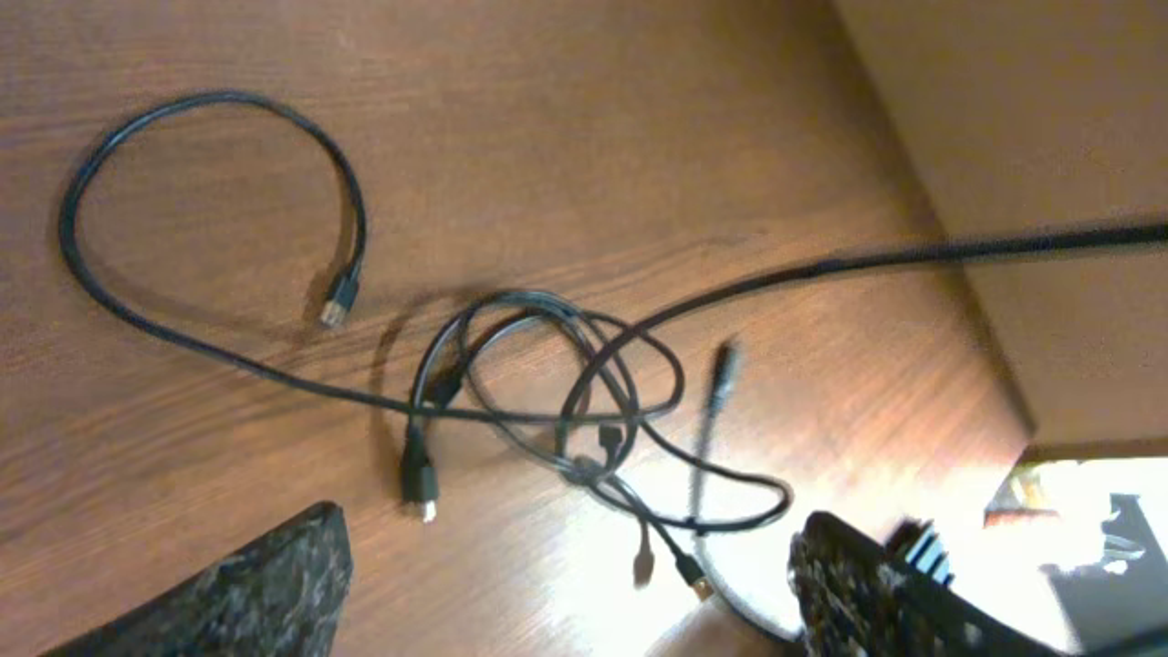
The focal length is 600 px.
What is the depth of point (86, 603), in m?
0.255
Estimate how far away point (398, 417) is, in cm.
34.8
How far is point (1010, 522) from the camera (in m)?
2.286
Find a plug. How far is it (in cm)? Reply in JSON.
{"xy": [342, 291], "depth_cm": 34.6}
